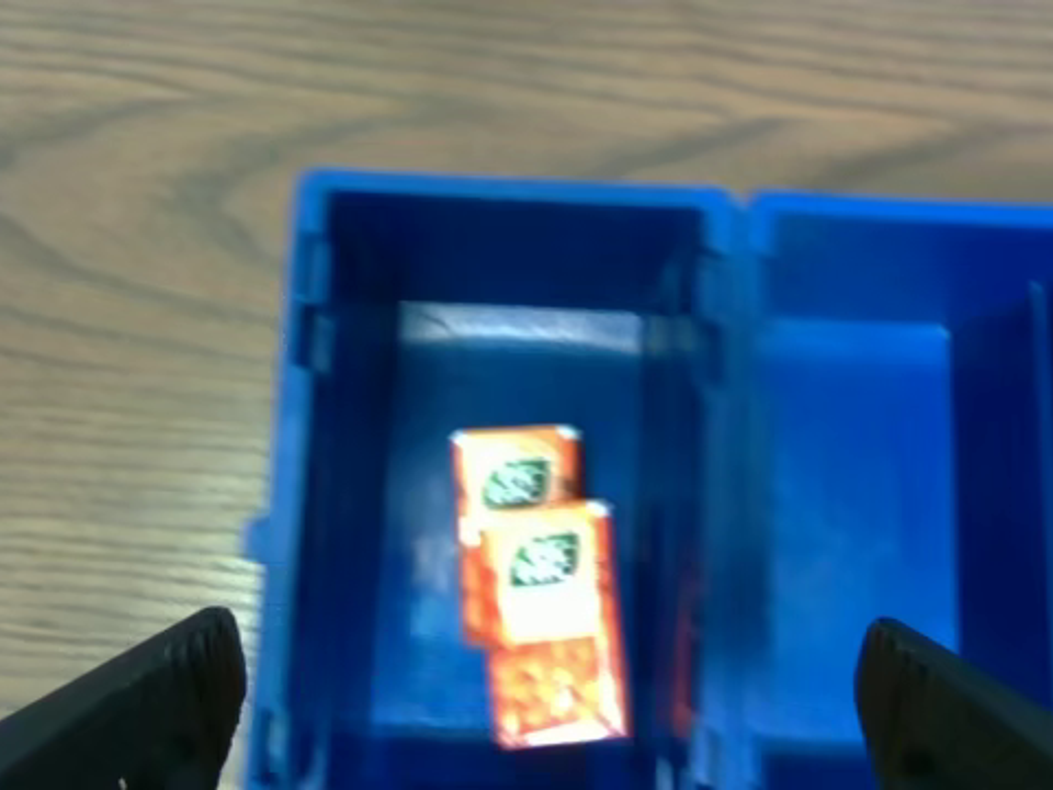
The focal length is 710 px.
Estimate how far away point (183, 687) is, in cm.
8.7
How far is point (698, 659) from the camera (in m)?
0.14
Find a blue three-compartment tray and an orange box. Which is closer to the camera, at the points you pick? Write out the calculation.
Blue three-compartment tray: at (904, 396), depth: about 23.1 cm
Orange box: at (558, 655), depth: about 17.2 cm
Depths: 17.2 < 23.1
Answer: orange box
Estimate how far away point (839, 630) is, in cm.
22.1
